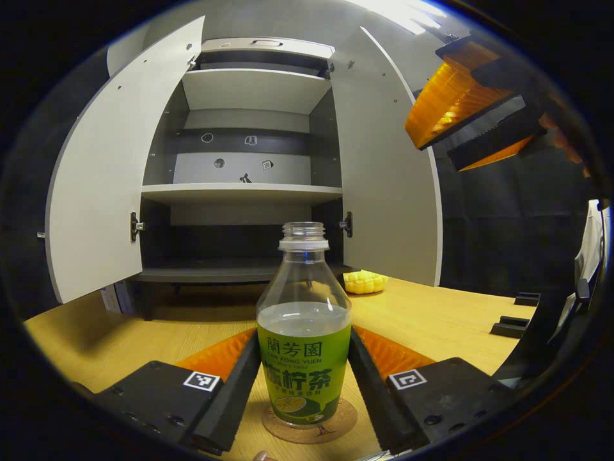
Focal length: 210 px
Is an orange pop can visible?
Nope.
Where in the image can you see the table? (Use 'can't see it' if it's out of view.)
(444,314)
